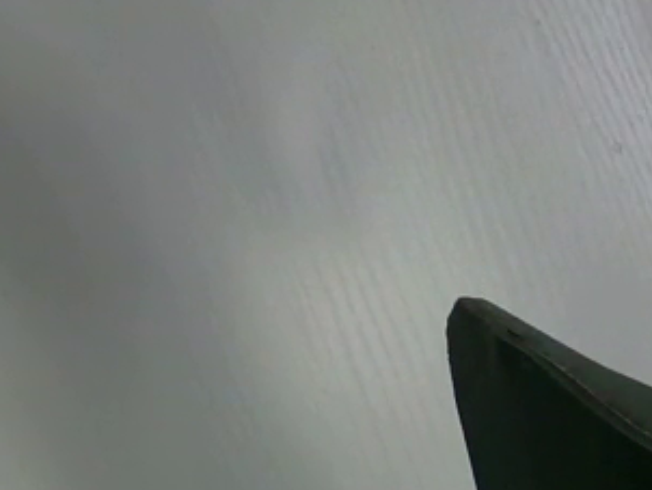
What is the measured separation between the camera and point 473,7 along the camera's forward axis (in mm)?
282

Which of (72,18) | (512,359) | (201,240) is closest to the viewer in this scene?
(512,359)

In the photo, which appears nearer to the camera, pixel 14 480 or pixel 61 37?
pixel 61 37

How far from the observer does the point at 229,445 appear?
0.306 meters

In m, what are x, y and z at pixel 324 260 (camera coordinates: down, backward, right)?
(0.005, -0.294, -0.001)

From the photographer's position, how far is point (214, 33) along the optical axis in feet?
0.899

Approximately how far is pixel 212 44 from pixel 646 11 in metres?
0.142

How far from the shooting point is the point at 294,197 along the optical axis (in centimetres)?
28.9

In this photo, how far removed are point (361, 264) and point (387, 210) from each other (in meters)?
0.021

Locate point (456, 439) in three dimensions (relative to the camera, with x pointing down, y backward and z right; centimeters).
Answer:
(6.9, -31.4, 4.6)

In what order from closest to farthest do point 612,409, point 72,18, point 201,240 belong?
point 612,409 → point 72,18 → point 201,240

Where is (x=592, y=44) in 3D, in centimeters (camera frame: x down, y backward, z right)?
(-6.6, -28.9, 8.6)

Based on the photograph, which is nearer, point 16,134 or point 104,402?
point 16,134

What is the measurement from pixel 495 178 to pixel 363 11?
71 mm

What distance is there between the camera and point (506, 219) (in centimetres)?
29.8

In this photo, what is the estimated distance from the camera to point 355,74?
11.11 inches

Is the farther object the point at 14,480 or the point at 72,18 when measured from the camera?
the point at 14,480

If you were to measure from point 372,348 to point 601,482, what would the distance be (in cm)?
20.7

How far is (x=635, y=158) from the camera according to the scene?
29.9cm

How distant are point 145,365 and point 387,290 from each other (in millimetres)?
89

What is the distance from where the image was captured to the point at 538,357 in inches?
4.62

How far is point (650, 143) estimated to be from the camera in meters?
0.298
